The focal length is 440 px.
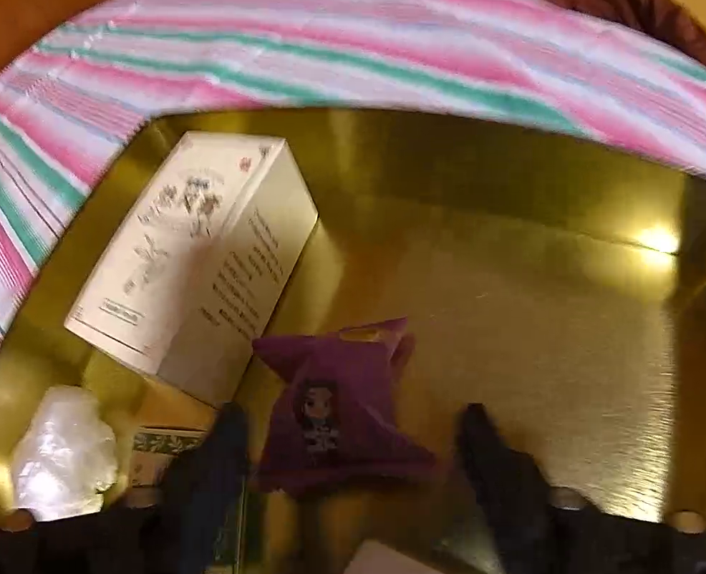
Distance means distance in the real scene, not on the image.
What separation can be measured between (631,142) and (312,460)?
8.49 inches

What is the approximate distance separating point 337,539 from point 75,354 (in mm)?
144

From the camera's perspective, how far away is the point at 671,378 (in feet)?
0.450

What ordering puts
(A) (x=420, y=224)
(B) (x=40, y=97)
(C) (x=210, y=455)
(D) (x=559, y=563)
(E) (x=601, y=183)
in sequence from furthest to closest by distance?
(B) (x=40, y=97) → (A) (x=420, y=224) → (E) (x=601, y=183) → (C) (x=210, y=455) → (D) (x=559, y=563)

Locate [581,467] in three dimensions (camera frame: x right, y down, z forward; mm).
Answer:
(81, 63, 131)

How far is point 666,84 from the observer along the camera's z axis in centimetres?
20.9

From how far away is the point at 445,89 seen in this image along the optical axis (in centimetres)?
23.3

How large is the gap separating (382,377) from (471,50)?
22.4cm

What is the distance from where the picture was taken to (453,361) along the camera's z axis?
15.9cm

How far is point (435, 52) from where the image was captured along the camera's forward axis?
0.829ft

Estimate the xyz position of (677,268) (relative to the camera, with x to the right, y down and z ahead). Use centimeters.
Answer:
(14.2, -0.9, 15.5)

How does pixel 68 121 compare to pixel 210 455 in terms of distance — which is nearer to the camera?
pixel 210 455

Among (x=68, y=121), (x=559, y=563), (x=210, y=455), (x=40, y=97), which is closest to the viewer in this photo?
(x=559, y=563)

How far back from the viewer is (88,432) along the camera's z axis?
14.4 centimetres

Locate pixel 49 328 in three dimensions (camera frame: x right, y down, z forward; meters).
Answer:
(-0.135, 0.018, 0.161)

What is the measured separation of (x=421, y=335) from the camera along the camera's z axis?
16.6cm

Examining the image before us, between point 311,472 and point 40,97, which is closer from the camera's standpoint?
point 311,472

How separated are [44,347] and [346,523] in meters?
0.148

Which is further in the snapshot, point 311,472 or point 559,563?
point 311,472

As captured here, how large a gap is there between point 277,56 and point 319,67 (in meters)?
0.043

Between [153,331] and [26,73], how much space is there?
0.593 meters

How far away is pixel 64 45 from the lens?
1.465 ft

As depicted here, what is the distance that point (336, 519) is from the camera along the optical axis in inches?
5.45
